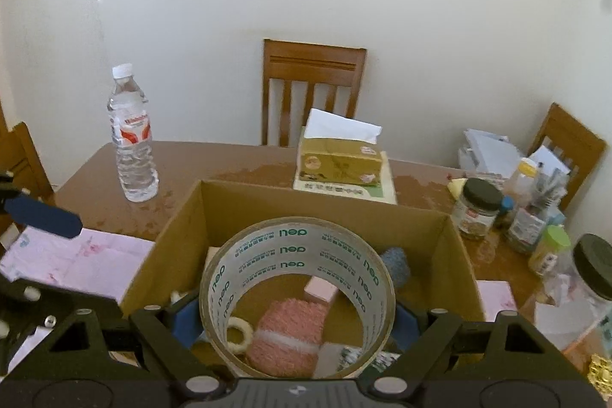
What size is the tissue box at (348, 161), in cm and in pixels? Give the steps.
Physical size ≈ 13.2 cm
Endpoints: (298, 157), (381, 164)
Size in the image = √((381 − 298)² + (164 − 157)²) = 83 px
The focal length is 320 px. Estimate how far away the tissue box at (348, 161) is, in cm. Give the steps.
Depth = focal length × physical size ÷ size in the image = 320 × 13.2 ÷ 83 = 50.9 cm
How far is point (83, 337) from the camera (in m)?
0.068
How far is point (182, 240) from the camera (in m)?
0.315
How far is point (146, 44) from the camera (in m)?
1.089
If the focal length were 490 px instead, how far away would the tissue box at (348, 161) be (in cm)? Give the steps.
Depth = focal length × physical size ÷ size in the image = 490 × 13.2 ÷ 83 = 77.9 cm
